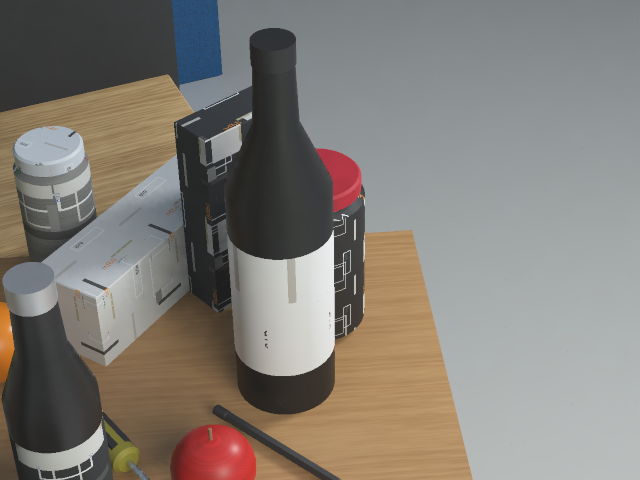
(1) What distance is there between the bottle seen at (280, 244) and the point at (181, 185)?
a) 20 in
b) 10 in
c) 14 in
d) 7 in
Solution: d
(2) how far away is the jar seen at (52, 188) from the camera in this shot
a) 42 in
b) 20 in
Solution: a
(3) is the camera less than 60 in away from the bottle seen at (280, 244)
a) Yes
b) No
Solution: a
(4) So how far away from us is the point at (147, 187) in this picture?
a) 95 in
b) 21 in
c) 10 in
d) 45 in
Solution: d
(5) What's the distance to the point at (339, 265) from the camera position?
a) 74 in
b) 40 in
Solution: b
